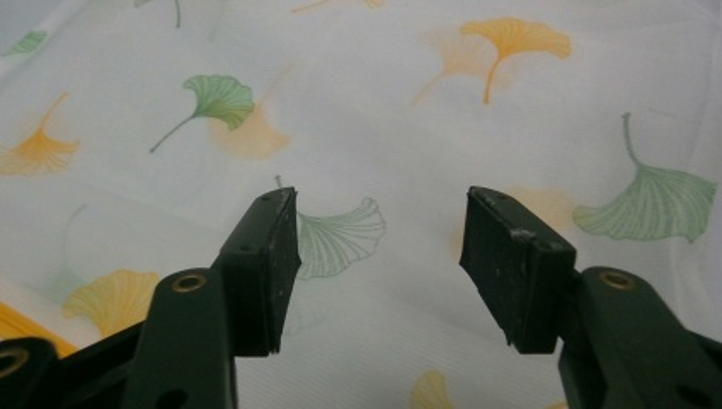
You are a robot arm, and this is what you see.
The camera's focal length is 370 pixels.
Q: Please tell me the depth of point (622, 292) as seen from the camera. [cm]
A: around 6.4 cm
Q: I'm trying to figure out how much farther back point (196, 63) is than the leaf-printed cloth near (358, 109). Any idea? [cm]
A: around 3.5 cm
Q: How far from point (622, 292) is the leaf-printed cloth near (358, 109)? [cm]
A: around 14.7 cm
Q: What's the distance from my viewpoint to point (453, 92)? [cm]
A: around 18.3 cm
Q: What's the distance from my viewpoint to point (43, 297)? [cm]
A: around 16.7 cm
